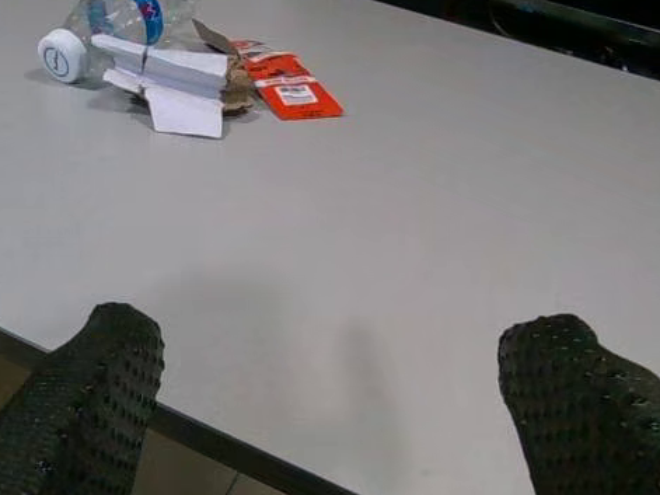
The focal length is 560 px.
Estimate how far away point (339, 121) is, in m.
0.436
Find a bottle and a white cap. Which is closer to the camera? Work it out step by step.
Bottle: at (135, 9), depth ≈ 41.4 cm
White cap: at (60, 48), depth ≈ 37.2 cm
Comparison: 37.2 < 41.4
Answer: white cap
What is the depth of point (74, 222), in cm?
28.1
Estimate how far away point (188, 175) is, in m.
0.334
